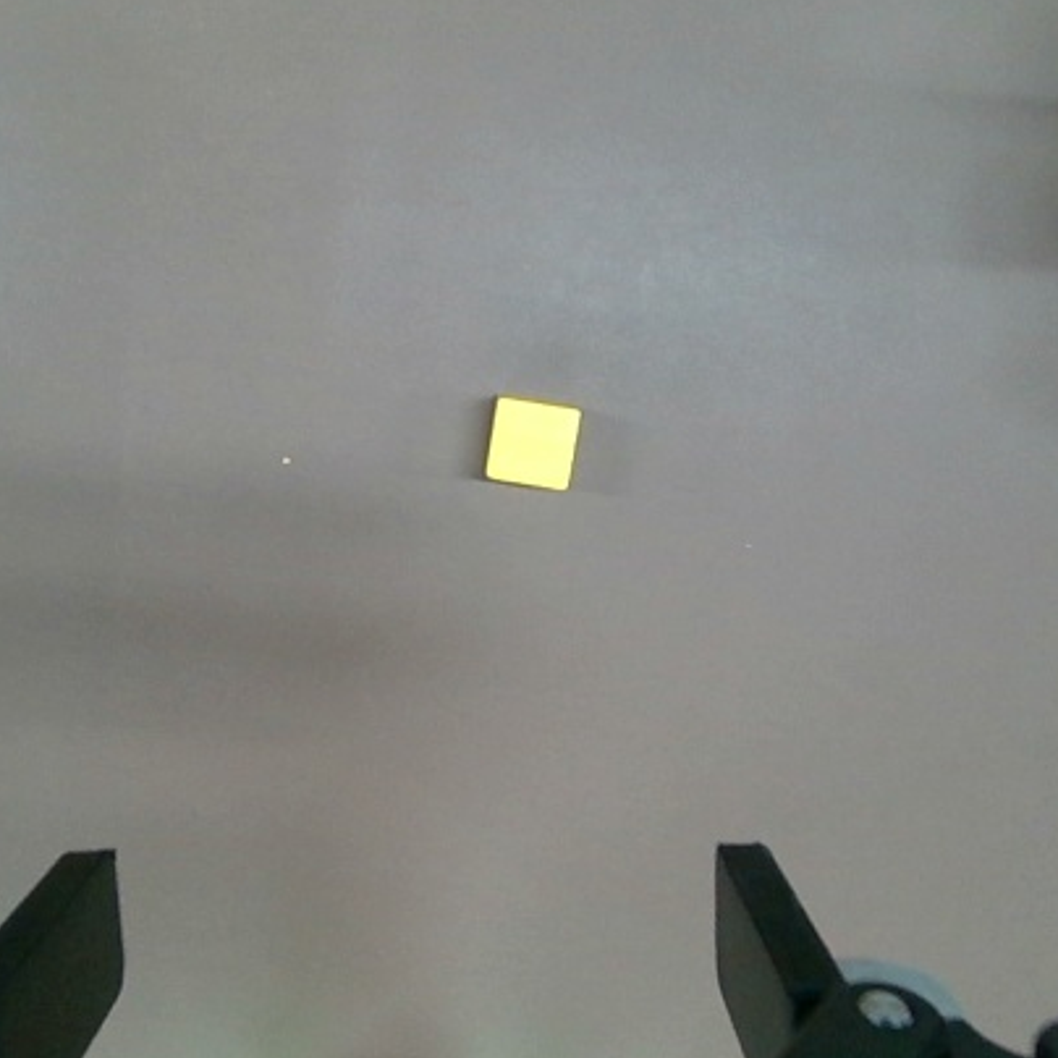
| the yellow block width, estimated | 5.5 centimetres |
